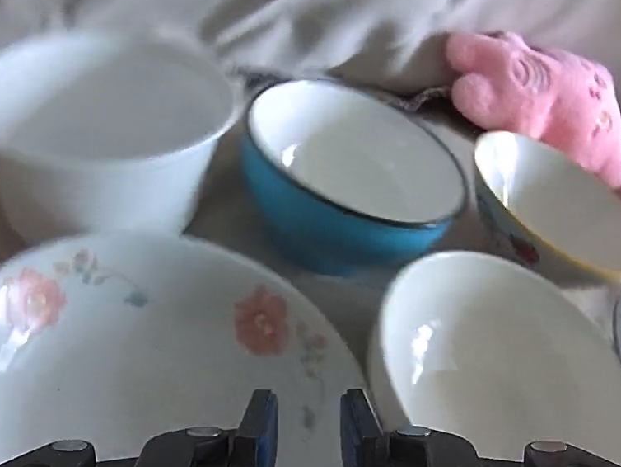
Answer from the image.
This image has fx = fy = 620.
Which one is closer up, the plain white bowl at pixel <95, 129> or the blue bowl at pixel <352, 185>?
The plain white bowl sits closer.
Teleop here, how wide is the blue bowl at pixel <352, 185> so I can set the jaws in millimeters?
Best guess: 131 mm.
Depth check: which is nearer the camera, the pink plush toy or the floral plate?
The floral plate is closer.
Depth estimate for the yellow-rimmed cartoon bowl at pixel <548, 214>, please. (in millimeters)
About 471 mm from the camera.
